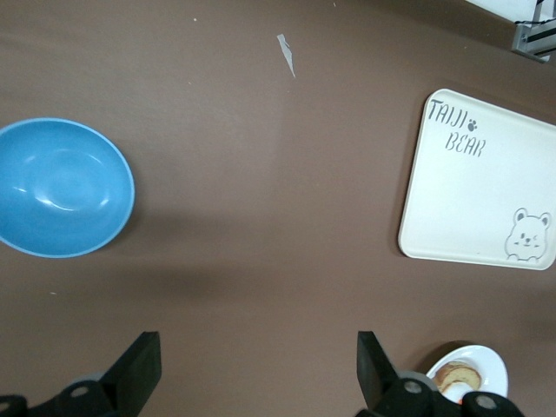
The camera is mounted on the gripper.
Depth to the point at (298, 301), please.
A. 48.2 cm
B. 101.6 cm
A
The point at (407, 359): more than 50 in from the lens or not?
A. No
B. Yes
A
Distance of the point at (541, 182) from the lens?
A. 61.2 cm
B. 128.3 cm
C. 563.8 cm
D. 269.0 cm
A
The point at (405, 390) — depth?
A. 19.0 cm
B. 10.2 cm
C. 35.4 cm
B
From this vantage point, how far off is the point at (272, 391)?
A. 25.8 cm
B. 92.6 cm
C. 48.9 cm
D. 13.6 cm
C
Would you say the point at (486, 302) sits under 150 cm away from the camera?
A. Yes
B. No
A
